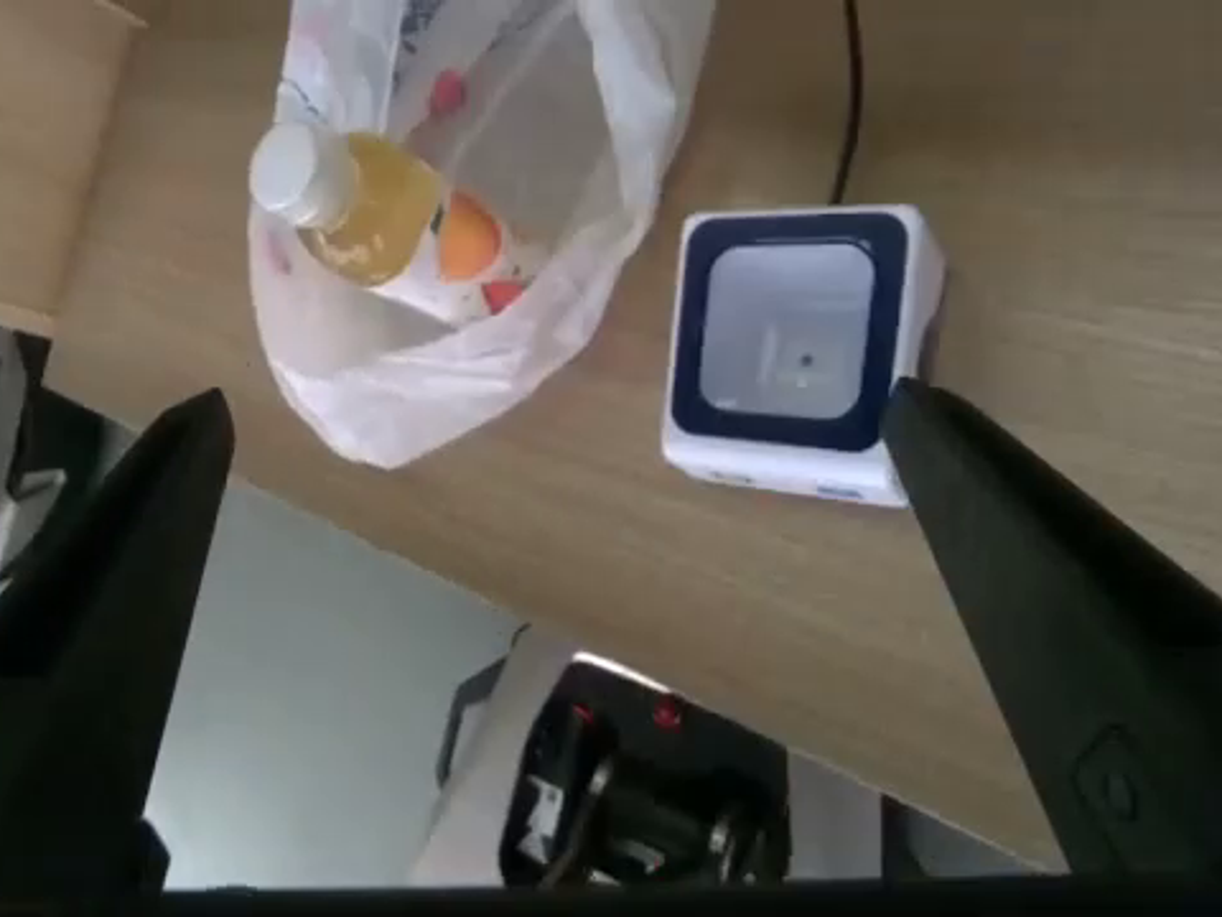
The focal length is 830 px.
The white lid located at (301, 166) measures 4.2 centimeters across.
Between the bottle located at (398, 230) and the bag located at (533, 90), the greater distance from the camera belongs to the bag.
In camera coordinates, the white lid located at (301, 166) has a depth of 32.5 centimeters.
